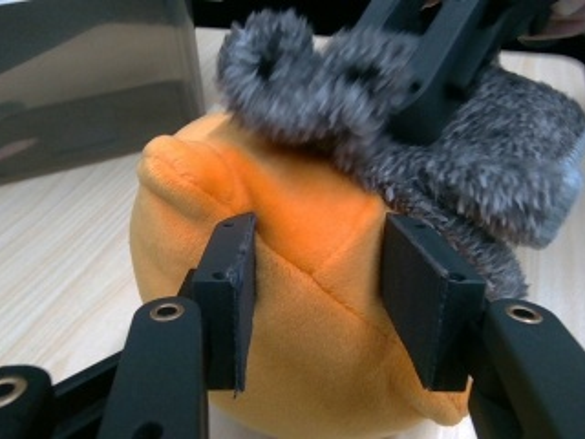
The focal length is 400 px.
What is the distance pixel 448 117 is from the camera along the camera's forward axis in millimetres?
107

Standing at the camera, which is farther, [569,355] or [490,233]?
[490,233]

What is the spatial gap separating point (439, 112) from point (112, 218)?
22.5 cm

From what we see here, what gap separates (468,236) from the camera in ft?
0.338

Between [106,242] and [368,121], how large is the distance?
0.205m

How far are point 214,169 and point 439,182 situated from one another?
0.056 m

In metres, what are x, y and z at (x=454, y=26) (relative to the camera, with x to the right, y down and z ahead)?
(0.040, -0.047, 0.097)

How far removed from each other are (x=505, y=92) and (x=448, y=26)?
0.028 metres

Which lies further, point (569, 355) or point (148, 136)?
point (148, 136)

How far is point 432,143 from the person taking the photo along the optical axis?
0.105 meters

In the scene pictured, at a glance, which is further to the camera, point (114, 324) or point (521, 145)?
point (114, 324)

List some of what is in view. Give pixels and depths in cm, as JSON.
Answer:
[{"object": "orange plush", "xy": [309, 227], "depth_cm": 9.4}]

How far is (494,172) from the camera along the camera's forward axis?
97 mm

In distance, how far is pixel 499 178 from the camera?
0.318 ft

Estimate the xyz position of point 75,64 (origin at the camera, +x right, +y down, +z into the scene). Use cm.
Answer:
(-14.2, -10.1, 25.6)

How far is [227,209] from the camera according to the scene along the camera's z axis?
93mm

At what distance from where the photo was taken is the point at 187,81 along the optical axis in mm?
294

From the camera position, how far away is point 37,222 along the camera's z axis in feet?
0.863
